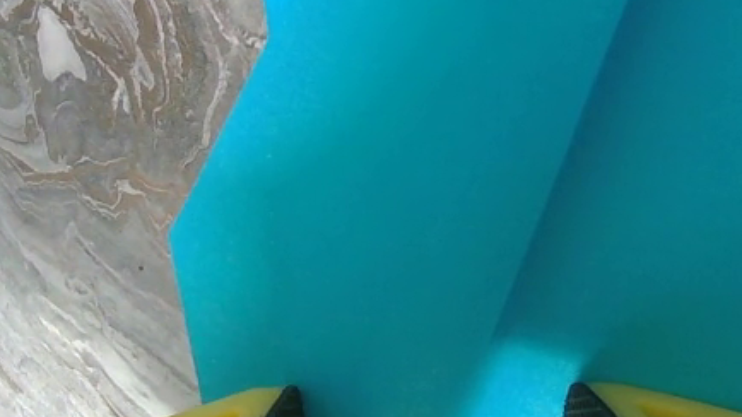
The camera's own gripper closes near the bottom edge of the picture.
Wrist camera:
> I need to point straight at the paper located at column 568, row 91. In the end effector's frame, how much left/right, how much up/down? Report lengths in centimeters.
1.5 cm to the right, then 4.5 cm up
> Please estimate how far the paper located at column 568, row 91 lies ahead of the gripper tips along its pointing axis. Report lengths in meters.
about 0.005 m
